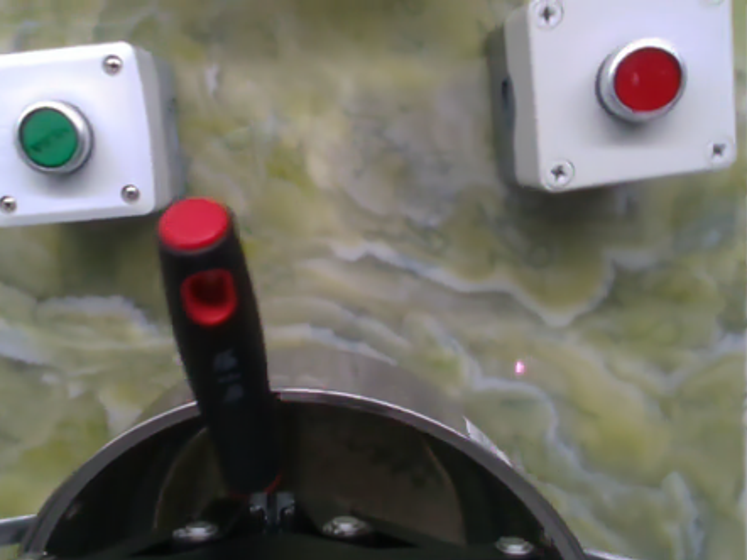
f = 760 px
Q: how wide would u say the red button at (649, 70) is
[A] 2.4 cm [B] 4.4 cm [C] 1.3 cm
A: A
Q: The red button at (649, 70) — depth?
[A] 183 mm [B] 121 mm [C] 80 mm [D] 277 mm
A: D
